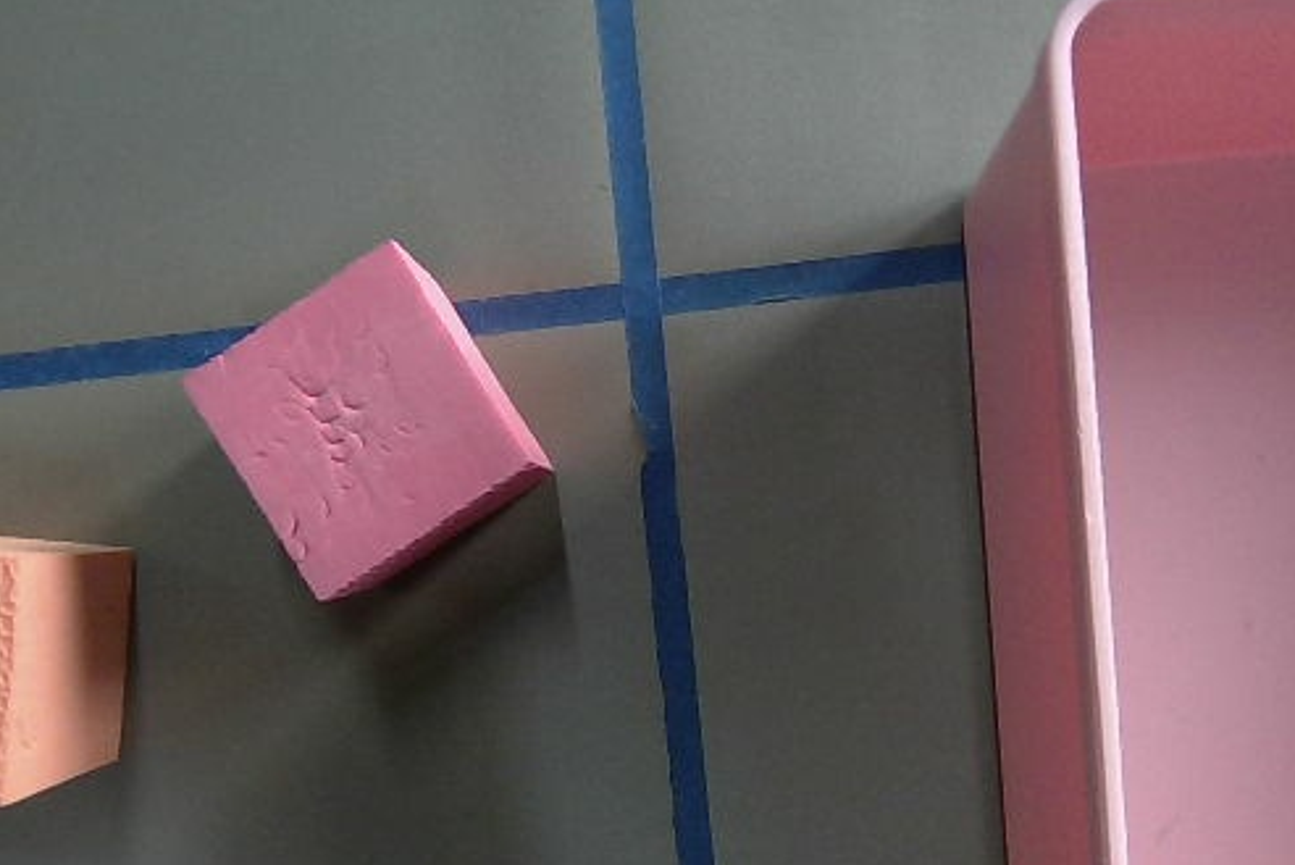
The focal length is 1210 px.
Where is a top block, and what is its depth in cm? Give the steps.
Pixel: (376, 440)
Edge pixels: (253, 493), (478, 353)
Size in the image = √((478 − 253)² + (493 − 353)²) = 265 px
True size ≈ 6.2 cm
Distance from the camera = focal length × true size / size in the image = 1210 × 6.2 / 265 = 28.3 cm
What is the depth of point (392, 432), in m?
0.28
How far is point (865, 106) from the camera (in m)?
0.33
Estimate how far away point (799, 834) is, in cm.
33.6
